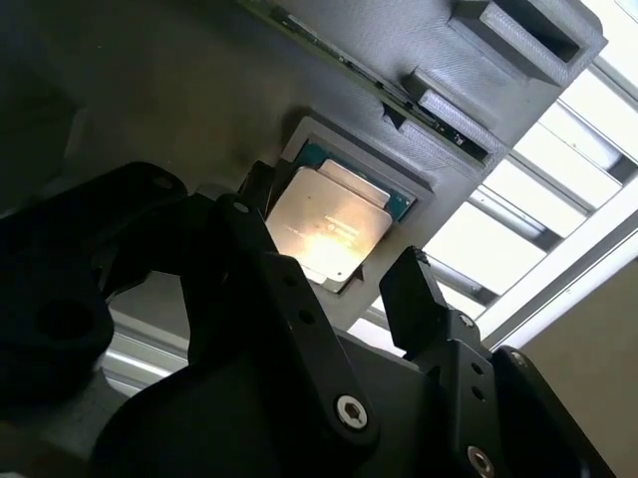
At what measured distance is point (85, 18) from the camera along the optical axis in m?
0.13

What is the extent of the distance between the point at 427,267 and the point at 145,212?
0.317 feet

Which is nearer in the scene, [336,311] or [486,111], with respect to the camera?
[486,111]

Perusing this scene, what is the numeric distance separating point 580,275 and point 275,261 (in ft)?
0.55

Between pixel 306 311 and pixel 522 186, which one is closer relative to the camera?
pixel 306 311

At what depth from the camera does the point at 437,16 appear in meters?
0.12

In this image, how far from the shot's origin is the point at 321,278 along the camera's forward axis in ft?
0.54

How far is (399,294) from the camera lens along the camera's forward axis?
143mm

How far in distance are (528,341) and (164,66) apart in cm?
21.6

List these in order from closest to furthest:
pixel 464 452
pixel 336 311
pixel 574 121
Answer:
pixel 464 452 < pixel 574 121 < pixel 336 311

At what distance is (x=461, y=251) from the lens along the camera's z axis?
0.18m

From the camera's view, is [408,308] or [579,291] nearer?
[408,308]

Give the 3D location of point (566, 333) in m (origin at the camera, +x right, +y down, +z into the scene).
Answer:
(0.147, 0.056, 0.231)

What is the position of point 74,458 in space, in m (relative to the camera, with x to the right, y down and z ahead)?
(-0.032, 0.029, 0.050)

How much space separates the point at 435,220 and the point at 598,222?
78 mm

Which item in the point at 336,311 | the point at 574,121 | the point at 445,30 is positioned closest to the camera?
the point at 445,30

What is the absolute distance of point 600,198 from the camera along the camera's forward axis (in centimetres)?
16.9

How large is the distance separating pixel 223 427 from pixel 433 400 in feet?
0.15

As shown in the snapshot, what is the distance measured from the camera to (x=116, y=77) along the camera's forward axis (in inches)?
5.31

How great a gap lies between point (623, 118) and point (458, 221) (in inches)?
2.84

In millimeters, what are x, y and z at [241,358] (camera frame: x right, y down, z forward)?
(-14, 23, 74)

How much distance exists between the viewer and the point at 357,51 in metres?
0.13

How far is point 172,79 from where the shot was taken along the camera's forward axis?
135 mm
